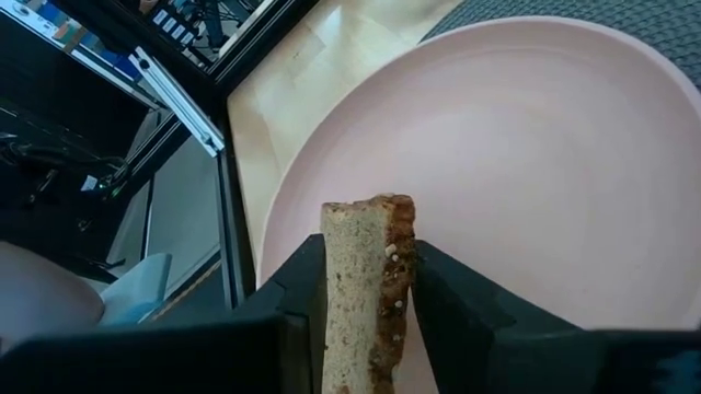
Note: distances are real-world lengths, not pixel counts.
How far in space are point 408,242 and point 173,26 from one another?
1.826 meters

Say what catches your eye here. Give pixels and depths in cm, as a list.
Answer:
- brown toast (367, 286): 9.7 cm
- larger pink plate (526, 164): 15.0 cm

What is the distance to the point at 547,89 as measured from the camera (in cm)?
15.7

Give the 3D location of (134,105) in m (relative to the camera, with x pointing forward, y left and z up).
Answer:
(2.630, 1.592, 0.669)

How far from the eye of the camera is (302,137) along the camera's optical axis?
0.303 metres

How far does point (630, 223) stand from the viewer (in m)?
0.113

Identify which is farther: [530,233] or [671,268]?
[530,233]

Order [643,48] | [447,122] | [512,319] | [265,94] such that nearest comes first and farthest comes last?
[512,319] → [643,48] → [447,122] → [265,94]

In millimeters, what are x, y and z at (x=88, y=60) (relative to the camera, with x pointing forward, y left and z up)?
(2399, 1768, 917)

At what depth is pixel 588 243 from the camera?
12.0 cm

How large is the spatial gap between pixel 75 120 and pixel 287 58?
2.633m

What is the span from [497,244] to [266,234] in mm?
125

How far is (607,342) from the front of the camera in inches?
1.58

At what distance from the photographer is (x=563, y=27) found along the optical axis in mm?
148

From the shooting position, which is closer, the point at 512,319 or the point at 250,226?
the point at 512,319

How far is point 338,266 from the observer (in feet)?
0.339

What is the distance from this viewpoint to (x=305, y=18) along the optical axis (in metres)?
0.431

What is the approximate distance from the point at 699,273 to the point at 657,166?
0.040 m
